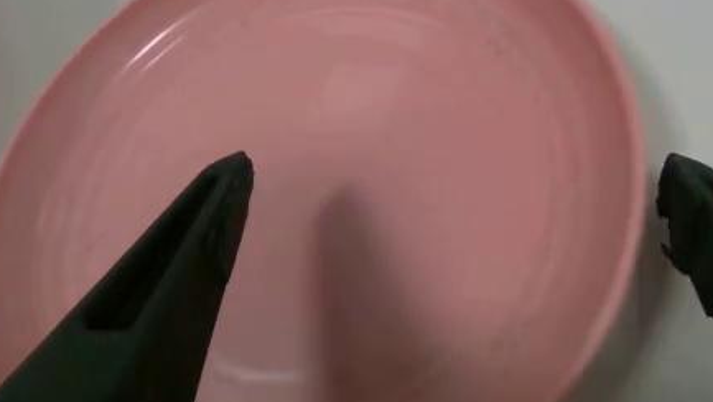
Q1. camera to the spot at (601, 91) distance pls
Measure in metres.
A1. Looks like 0.116 m.

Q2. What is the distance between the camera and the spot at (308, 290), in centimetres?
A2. 13.2 cm, roughly.

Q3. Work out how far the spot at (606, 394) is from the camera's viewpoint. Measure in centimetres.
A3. Approximately 10.1 cm.

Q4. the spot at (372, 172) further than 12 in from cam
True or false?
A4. false

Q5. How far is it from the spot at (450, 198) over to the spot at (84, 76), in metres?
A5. approx 0.116 m

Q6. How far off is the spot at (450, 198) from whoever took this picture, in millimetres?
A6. About 128 mm from the camera.

